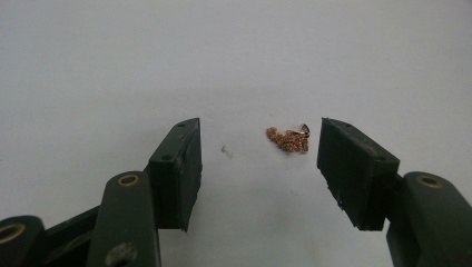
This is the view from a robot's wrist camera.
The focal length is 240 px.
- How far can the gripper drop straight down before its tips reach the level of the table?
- 2.1 centimetres
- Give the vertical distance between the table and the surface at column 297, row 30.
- 0.0 centimetres
